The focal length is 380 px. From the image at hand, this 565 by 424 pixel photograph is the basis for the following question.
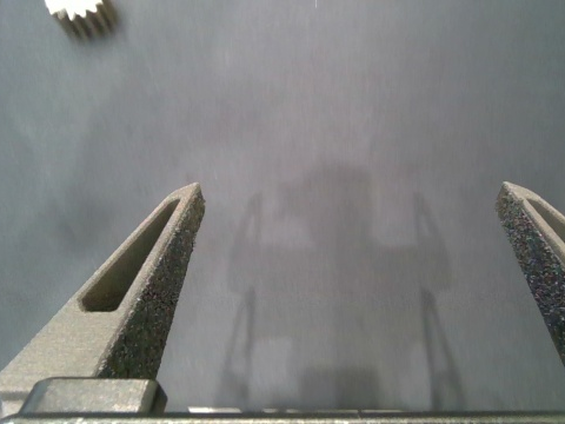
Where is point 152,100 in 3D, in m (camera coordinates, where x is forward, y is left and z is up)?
(0.281, 0.092, 0.079)

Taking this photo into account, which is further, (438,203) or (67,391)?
(438,203)

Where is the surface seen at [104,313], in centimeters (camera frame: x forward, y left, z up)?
(7.9, 3.5, -2.0)

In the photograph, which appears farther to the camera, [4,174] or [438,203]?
[4,174]

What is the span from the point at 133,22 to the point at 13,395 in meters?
0.309

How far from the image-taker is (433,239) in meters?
0.228

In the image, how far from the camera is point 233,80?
0.924ft

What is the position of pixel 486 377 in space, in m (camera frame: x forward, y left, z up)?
(0.198, -0.111, -0.090)

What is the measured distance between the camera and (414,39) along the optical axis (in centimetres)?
28.5

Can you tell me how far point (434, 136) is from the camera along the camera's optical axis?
0.254 meters

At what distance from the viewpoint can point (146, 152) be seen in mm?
265

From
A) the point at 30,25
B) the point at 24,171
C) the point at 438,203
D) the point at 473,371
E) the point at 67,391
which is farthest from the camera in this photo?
the point at 30,25

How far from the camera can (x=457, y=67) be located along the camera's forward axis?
273 mm

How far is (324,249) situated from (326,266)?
0.011 m

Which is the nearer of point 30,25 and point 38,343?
point 38,343

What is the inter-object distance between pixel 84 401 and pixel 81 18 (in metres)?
0.313

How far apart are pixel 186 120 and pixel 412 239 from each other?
0.172 metres

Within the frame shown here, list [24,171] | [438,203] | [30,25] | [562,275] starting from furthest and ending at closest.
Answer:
1. [30,25]
2. [24,171]
3. [438,203]
4. [562,275]

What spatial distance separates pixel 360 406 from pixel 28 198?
241 millimetres

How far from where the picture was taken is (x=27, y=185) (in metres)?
0.264

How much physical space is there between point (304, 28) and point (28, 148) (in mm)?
215

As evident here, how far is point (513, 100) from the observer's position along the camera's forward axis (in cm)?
26.0

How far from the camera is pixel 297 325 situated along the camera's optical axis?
8.52 inches
